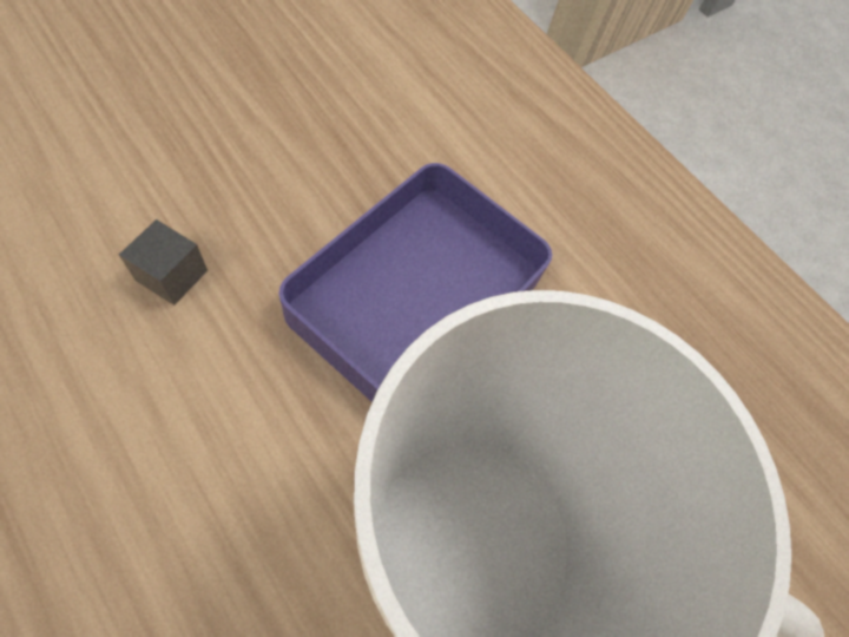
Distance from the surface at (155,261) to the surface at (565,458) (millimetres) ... 186
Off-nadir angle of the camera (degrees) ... 27
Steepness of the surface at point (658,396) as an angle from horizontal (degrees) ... 88
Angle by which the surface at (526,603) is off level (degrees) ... 0
